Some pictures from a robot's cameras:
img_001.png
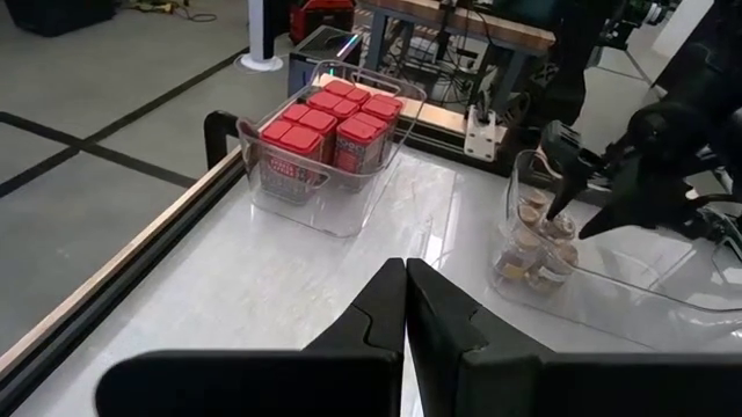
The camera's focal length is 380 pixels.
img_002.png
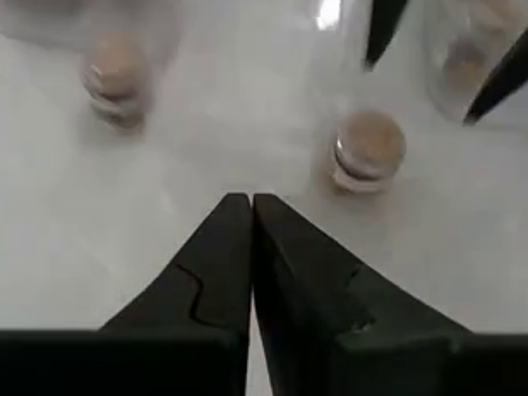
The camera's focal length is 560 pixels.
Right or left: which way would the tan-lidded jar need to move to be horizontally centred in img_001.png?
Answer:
left
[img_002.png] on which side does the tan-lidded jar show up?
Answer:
right
